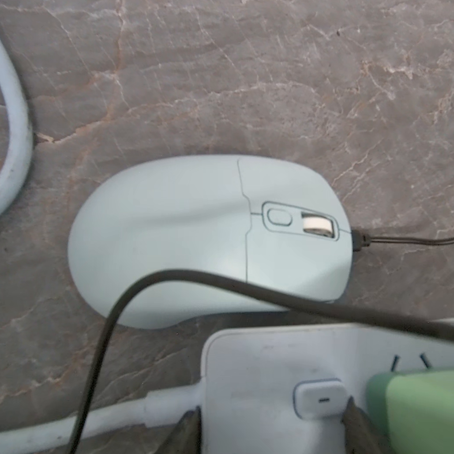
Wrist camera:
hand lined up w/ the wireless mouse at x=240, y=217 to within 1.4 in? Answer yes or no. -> no
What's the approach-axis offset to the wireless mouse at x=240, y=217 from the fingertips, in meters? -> Something like 0.030 m.
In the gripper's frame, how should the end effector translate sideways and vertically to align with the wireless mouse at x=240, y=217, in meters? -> It's 0.010 m left and 0.053 m up in the gripper's frame.
